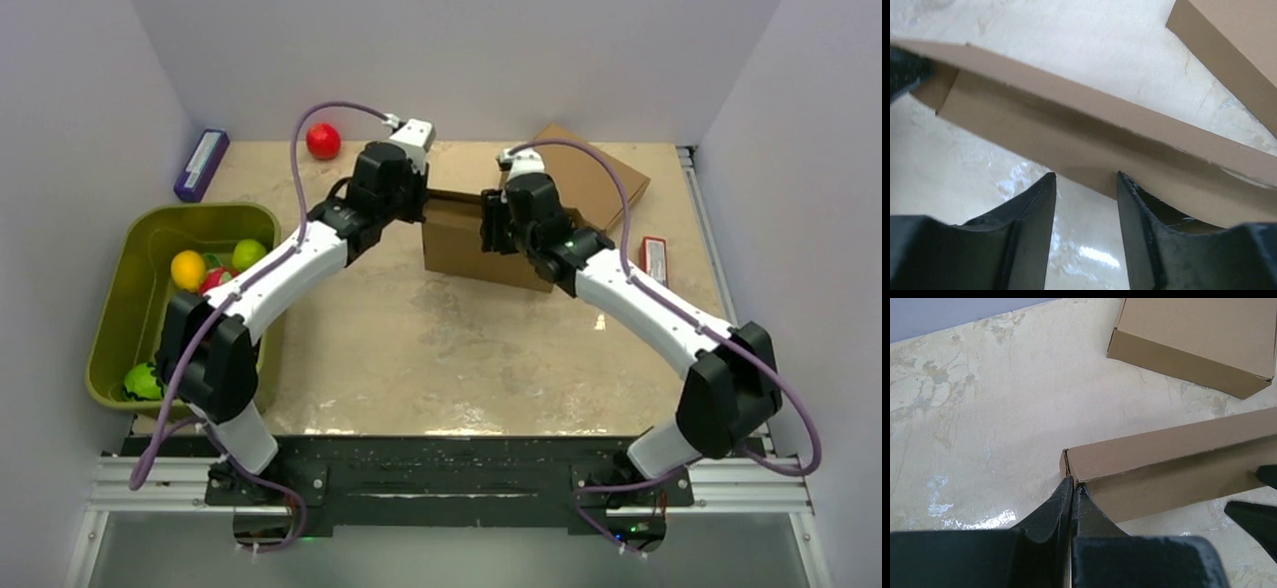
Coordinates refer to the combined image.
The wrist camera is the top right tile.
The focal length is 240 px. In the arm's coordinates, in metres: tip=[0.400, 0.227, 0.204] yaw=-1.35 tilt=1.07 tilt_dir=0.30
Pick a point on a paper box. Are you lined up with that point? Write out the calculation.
Paper box: pixel (1089, 127)
Spot straight below the gripper: (1087, 177)
Offset right in the image ≈ 0.003 m
Offset up in the image ≈ 0.031 m
Image right, in the arm's axes = (cos(yaw), sin(yaw)) = (cos(-1.35), sin(-1.35)) = (0.219, -0.976)
Image up, in the arm's axes = (-sin(yaw), cos(yaw)) = (0.976, 0.219)
Move = offset right · image right + offset up · image up = 0.003 · (0.219, -0.976) + 0.031 · (0.976, 0.219) = (0.031, 0.004) m
New position = tip + move = (0.400, 0.227) + (0.031, 0.004) = (0.431, 0.231) m
Distance to move = √(0.031² + 0.004²) = 0.031 m
Lined up (within 0.02 m)? 0.031 ≥ 0.02, so no
